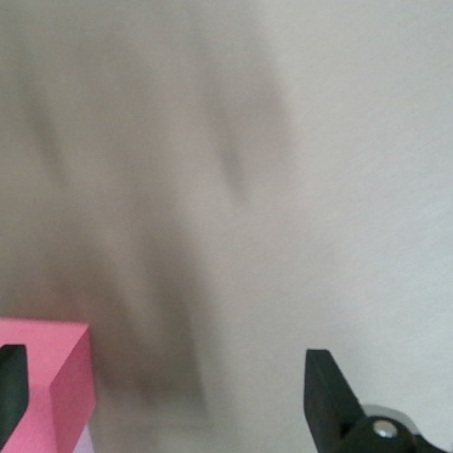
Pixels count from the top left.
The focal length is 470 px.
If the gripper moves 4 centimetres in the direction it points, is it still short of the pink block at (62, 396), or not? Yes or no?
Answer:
Yes
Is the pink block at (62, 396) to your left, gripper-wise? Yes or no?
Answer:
Yes
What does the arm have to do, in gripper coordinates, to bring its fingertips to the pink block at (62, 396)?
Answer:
5.9 centimetres to the left; 4.9 centimetres down; 7.4 centimetres forward
